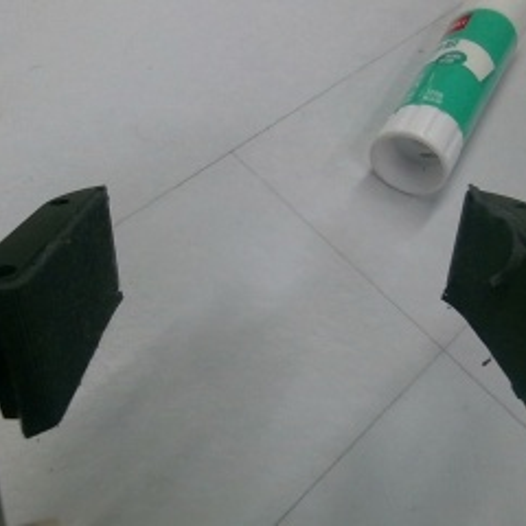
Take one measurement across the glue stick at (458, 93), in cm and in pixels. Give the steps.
Physical span ~ 2.2 cm
Endpoints: (422, 74), (484, 106)
Span in the image = sqrt((484 - 422)**2 + (106 - 74)**2) = 70 px
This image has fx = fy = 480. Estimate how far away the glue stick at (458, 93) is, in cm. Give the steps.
Depth = focal length * physical span / span in the image = 480 * 2.2 / 70 = 15.1 cm
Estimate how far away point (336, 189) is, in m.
0.16
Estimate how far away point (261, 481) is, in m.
0.12
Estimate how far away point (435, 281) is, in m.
0.14
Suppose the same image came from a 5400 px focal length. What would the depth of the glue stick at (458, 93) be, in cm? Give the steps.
Depth = focal length * physical span / span in the image = 5400 * 2.2 / 70 = 169.7 cm
